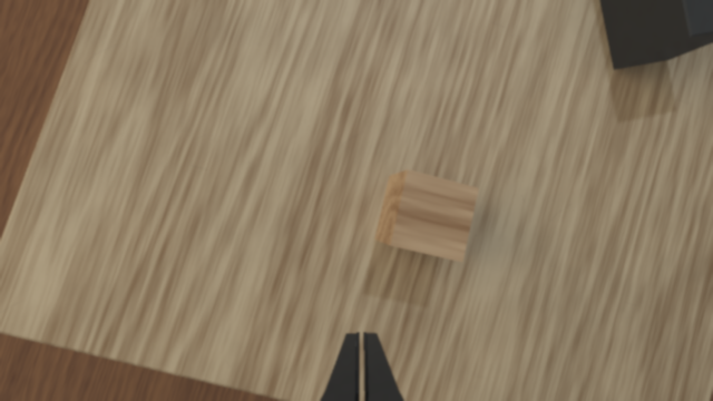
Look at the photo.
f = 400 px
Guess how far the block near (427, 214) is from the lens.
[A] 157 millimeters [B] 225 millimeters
B

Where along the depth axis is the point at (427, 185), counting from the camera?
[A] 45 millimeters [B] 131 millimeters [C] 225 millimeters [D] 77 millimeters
C

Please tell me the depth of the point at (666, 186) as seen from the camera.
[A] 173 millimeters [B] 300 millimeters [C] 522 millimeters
B

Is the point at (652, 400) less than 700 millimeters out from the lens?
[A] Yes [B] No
A

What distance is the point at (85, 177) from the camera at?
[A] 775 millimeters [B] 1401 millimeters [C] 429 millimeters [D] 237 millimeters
D

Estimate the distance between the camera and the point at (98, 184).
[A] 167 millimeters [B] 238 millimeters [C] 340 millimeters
B

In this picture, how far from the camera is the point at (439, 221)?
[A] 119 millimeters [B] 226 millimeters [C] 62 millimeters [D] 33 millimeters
B

